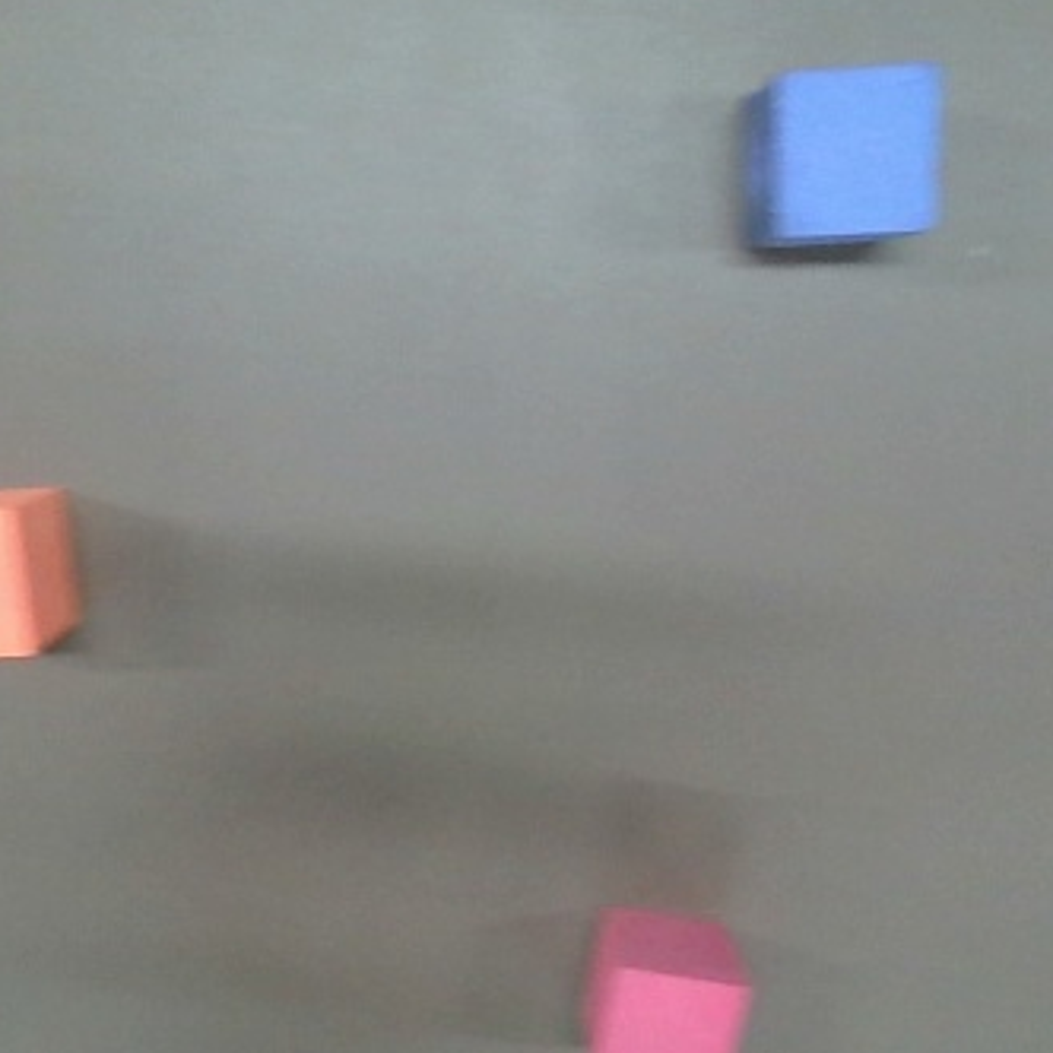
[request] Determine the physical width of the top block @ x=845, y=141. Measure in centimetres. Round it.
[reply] 7 centimetres wide.
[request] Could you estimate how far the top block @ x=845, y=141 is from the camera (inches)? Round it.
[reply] The top block @ x=845, y=141 sits about 18 inches away.
